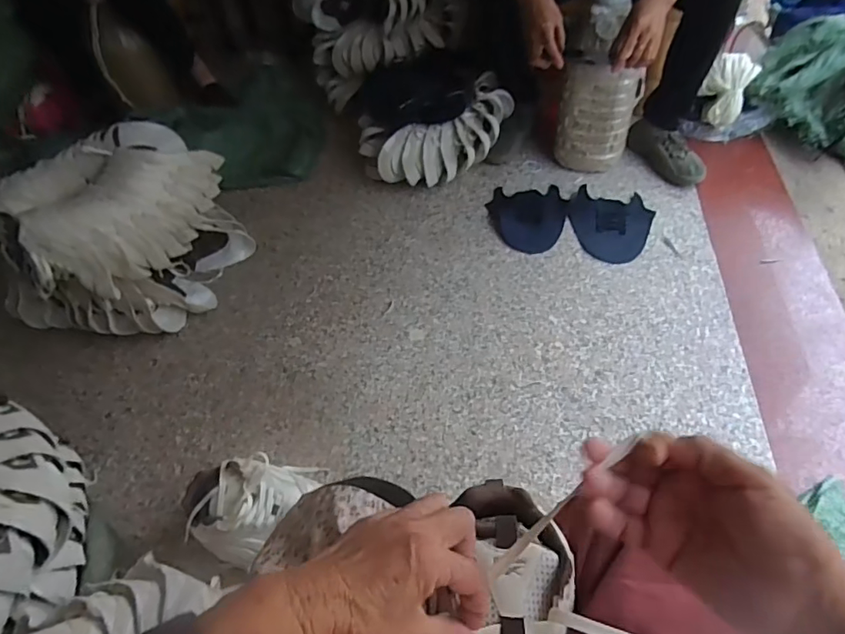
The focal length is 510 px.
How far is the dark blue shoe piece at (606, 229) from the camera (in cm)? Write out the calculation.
Edge pixels: (567, 214), (655, 214)
Actual size ≈ 20.9 cm
Size in pixels = 655 - 567 = 88 px
Depth = focal length * actual size / size in pixels = 510 * 20.9 / 88 = 121.1 cm
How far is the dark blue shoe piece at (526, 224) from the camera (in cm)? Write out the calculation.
Edge pixels: (485, 206), (567, 206)
Actual size ≈ 20.2 cm
Size in pixels = 567 - 485 = 82 px
Depth = focal length * actual size / size in pixels = 510 * 20.2 / 82 = 125.6 cm
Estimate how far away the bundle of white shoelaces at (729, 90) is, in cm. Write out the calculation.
Edge pixels: (746, 53), (711, 125)
Actual size ≈ 21.9 cm
Size in pixels = sqrt((746 - 711)^2 + (125 - 53)^2) = 80 px
Depth = focal length * actual size / size in pixels = 510 * 21.9 / 80 = 139.6 cm
